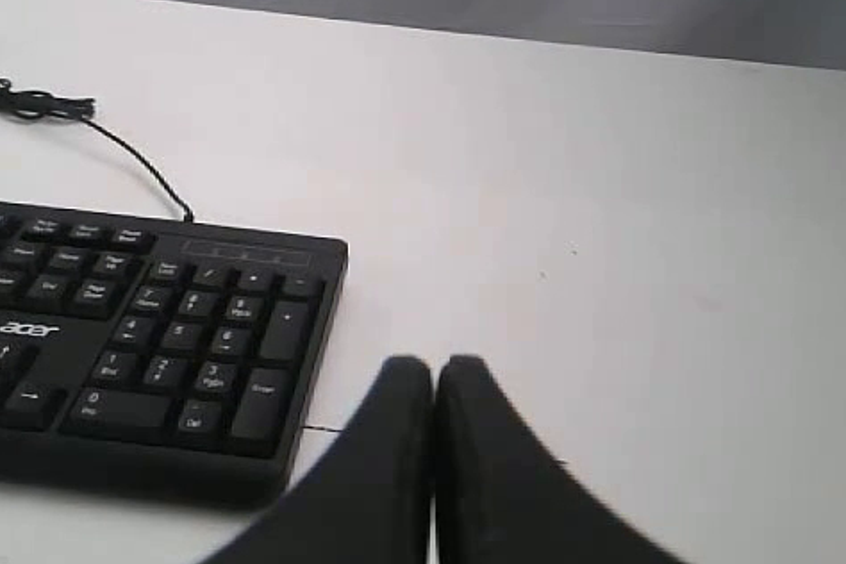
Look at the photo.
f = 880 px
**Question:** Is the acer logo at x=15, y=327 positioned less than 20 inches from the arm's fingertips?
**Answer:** yes

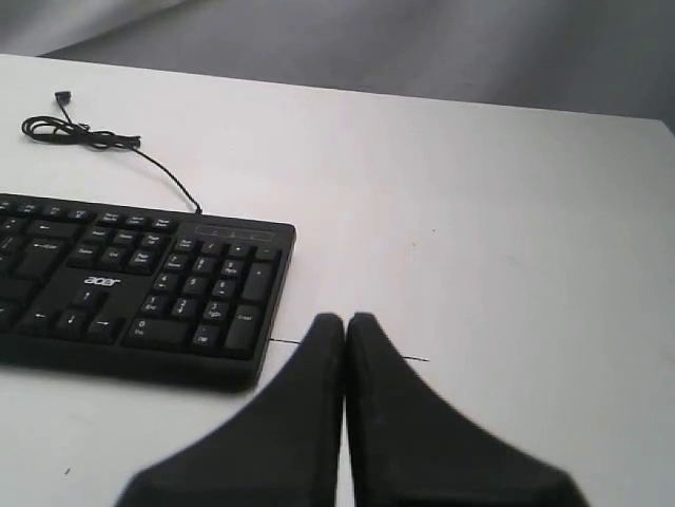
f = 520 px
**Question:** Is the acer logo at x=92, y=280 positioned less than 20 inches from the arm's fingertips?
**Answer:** yes

